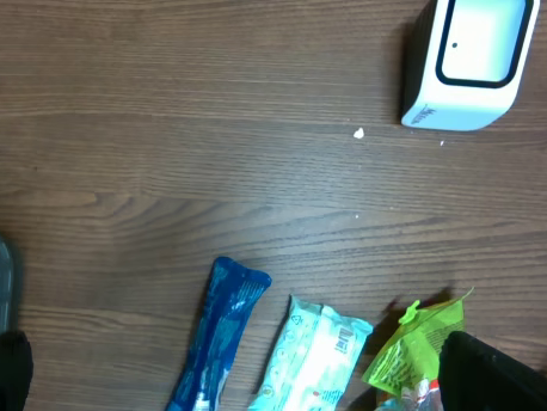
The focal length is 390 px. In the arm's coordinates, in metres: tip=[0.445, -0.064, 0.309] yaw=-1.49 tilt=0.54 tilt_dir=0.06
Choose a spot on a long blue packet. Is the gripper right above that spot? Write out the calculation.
Long blue packet: at (240, 284)
Going straight down, the gripper lands at: (224, 275)
Error right in the image ≈ 0.015 m
Error up in the image ≈ -0.008 m
Image right, in the arm's axes = (cos(yaw), sin(yaw)) = (cos(-1.49), sin(-1.49)) = (0.081, -0.997)
Image up, in the arm's axes = (-sin(yaw), cos(yaw)) = (0.997, 0.081)
Move = error right × image right + error up × image up = 0.015 × (0.081, -0.997) + (-0.008) × (0.997, 0.081) = (-0.007, -0.016) m
New position = tip + move = (0.445, -0.064) + (-0.007, -0.016) = (0.438, -0.080) m
Distance to move = √((-0.007)² + (-0.016)²) = 0.017 m
Lined up (within 0.02 m)? 0.017 < 0.02, so yes
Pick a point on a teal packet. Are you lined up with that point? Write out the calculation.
Teal packet: at (321, 338)
Going straight down, the gripper lands at: (224, 275)
Error right in the image ≈ 0.093 m
Error up in the image ≈ -0.060 m
Image right, in the arm's axes = (cos(yaw), sin(yaw)) = (cos(-1.49), sin(-1.49)) = (0.081, -0.997)
Image up, in the arm's axes = (-sin(yaw), cos(yaw)) = (0.997, 0.081)
Move = error right × image right + error up × image up = 0.093 × (0.081, -0.997) + (-0.060) × (0.997, 0.081) = (-0.052, -0.098) m
New position = tip + move = (0.445, -0.064) + (-0.052, -0.098) = (0.393, -0.162) m
Distance to move = √((-0.052)² + (-0.098)²) = 0.111 m
Lined up (within 0.02 m)? 0.111 ≥ 0.02, so no
